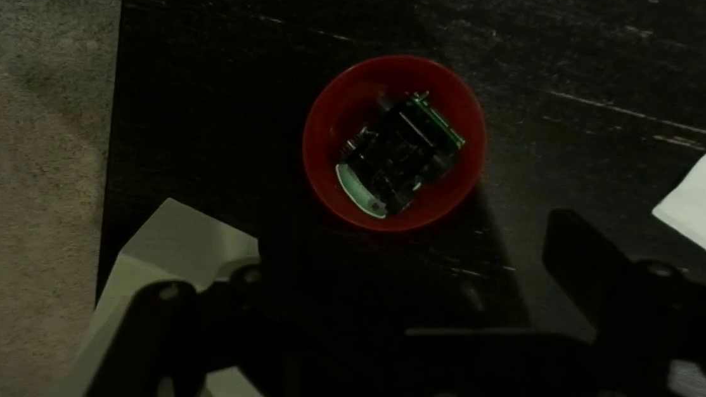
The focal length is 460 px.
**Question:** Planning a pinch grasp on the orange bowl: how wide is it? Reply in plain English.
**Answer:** It measures about 4.7 in.

